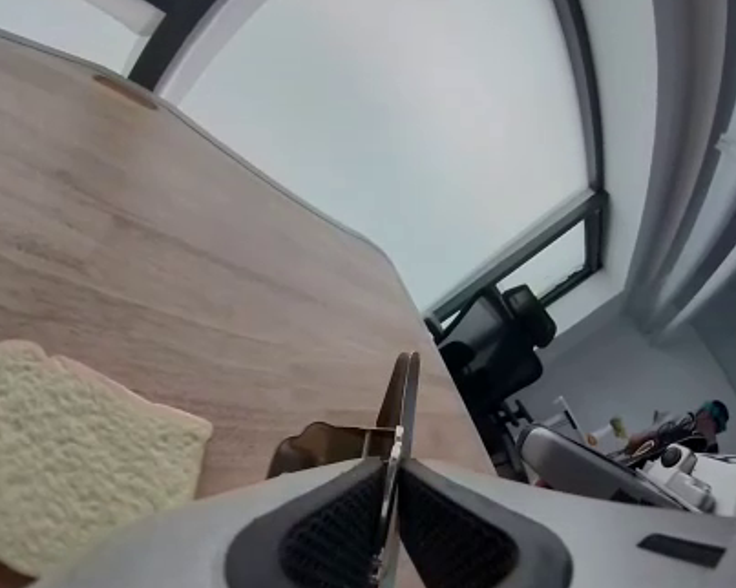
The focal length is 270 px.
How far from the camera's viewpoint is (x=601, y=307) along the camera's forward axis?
1.820 meters

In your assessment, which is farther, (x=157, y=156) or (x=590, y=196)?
(x=590, y=196)

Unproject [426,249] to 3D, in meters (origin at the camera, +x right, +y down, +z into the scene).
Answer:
(0.281, -0.221, 1.319)

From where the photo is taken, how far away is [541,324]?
3.971 feet

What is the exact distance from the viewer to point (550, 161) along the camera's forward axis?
109.1cm

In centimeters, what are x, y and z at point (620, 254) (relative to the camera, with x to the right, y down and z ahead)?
(166.2, -30.7, 142.7)

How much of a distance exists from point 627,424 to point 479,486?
3320 mm

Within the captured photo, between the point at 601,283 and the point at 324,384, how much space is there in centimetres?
243.8

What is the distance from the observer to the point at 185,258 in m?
0.234

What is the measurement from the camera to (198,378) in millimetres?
174

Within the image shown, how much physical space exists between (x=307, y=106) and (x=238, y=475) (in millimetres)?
892

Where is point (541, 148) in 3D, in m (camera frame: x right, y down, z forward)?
(0.750, -0.664, 1.031)

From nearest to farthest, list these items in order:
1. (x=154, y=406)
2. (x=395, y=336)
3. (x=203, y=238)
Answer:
(x=154, y=406)
(x=203, y=238)
(x=395, y=336)

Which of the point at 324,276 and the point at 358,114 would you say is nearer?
the point at 324,276

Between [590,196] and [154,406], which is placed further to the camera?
[590,196]

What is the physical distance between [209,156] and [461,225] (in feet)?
3.683

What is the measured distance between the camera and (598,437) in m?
1.607

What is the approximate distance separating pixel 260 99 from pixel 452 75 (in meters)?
0.585

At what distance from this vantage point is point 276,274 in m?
0.327

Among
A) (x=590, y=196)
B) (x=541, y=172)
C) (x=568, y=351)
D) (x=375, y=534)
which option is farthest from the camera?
(x=568, y=351)

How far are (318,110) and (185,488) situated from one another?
0.912 metres

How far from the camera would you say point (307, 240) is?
1.488 feet

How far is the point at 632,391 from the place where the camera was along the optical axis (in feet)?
6.388
